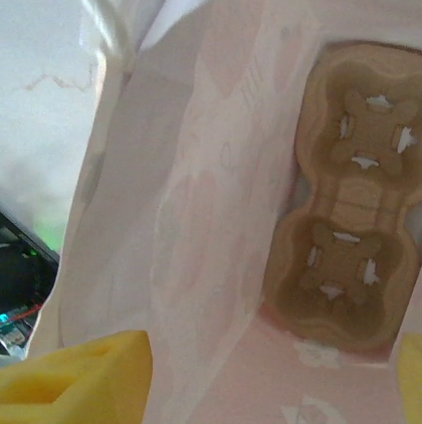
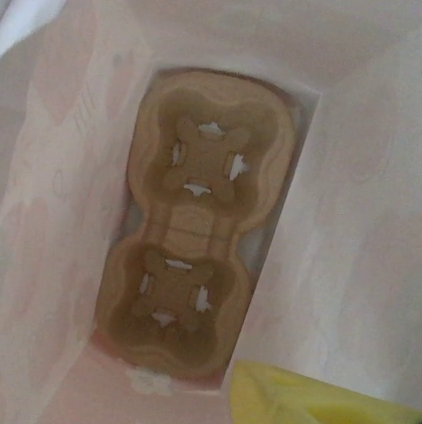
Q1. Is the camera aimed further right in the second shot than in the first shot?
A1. yes

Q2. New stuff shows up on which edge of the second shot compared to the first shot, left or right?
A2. right

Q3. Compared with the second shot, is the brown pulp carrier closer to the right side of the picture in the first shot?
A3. yes

